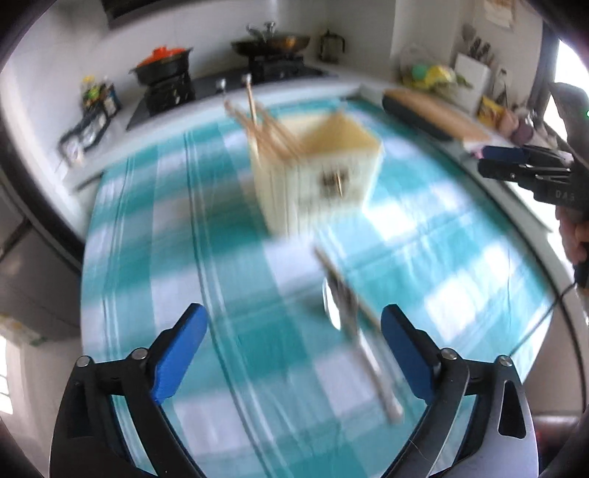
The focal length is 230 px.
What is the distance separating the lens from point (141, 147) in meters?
0.50

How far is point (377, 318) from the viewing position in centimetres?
26.1

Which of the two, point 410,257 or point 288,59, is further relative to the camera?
point 288,59

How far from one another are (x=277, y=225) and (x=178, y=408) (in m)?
0.28

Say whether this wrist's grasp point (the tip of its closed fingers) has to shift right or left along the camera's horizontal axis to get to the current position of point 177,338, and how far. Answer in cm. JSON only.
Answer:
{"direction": "left", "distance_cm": 4.8}

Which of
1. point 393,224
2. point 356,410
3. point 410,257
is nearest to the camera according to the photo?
point 356,410

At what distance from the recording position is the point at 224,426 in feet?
0.62

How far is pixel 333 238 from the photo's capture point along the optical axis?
33.4cm

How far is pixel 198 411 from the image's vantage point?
0.20 meters

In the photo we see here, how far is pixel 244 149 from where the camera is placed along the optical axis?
47.5cm

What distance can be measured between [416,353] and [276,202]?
0.23 metres

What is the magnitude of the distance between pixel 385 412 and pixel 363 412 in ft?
0.09

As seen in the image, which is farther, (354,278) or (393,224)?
(393,224)

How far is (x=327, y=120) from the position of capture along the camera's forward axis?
321mm

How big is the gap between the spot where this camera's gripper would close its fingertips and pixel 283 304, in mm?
154

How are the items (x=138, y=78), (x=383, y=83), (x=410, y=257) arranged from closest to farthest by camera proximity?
(x=410, y=257)
(x=138, y=78)
(x=383, y=83)

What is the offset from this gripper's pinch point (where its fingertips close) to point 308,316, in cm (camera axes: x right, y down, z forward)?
(1.9, 5.5, 13.8)

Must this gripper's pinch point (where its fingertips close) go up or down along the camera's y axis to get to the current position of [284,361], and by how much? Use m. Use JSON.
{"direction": "down", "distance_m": 0.102}

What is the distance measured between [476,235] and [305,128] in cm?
37.3

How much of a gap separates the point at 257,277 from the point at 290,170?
0.15m

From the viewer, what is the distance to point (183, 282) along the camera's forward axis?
0.29 metres

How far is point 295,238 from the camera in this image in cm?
33.5

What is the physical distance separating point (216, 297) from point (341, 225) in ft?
0.69

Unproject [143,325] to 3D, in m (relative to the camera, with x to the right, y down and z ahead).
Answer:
(-0.209, 0.115, 0.254)

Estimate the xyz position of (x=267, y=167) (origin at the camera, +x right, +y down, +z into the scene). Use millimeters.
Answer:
(-28, -82, 235)

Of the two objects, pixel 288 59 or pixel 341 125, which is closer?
pixel 341 125

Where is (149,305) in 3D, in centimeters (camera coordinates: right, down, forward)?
(-20.6, 8.8, 27.2)
